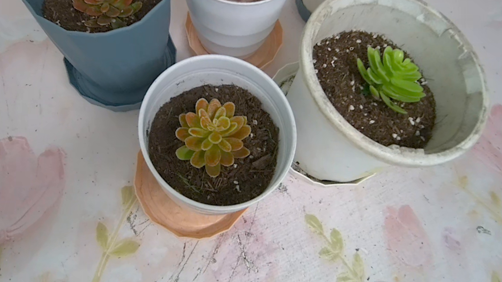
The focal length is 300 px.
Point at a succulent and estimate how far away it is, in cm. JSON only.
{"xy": [213, 132], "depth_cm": 24.4}
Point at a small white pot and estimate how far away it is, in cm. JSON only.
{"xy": [199, 71], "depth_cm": 27.9}
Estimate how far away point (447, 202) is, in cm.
37.3
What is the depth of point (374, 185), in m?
0.371
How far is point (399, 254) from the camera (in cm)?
34.3
